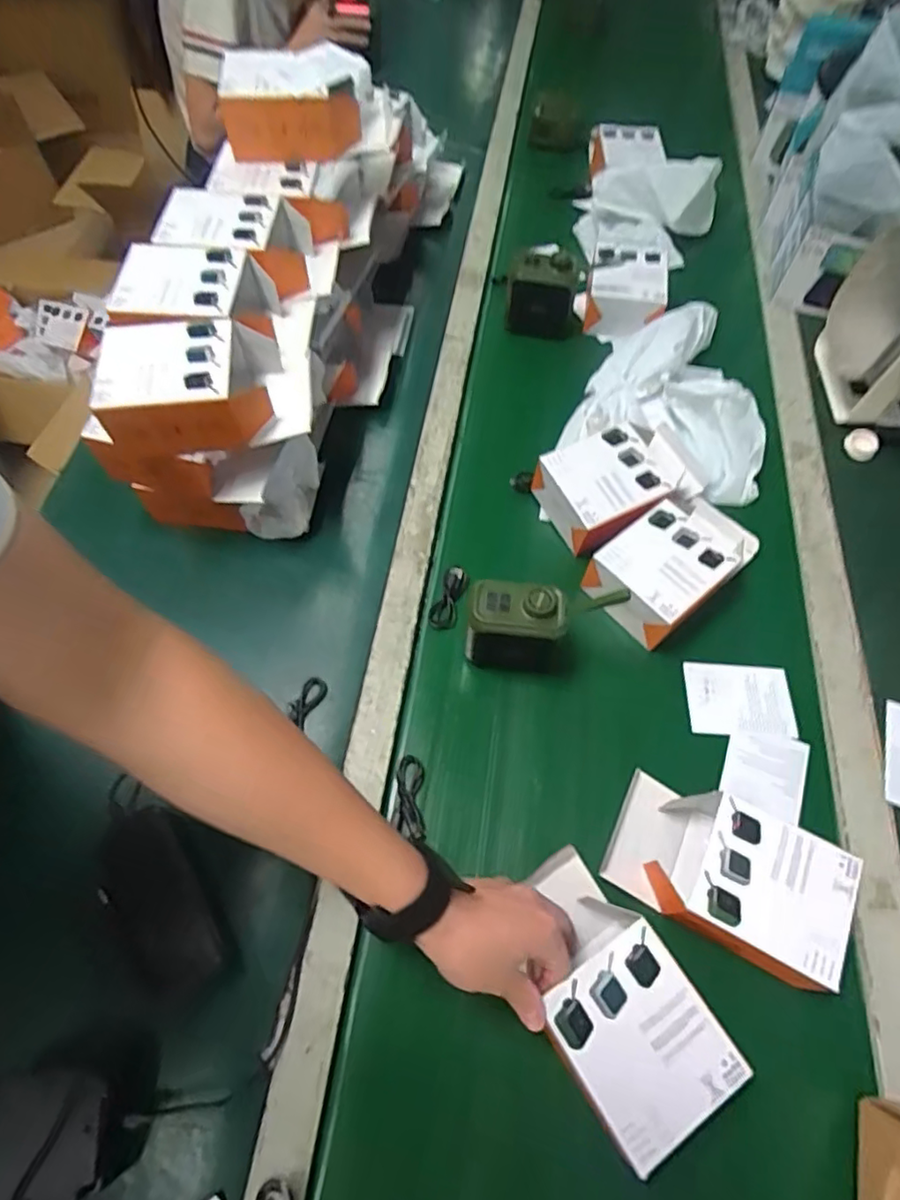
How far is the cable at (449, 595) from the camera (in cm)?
63.1
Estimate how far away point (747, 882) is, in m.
0.458
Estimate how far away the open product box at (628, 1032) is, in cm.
44.3
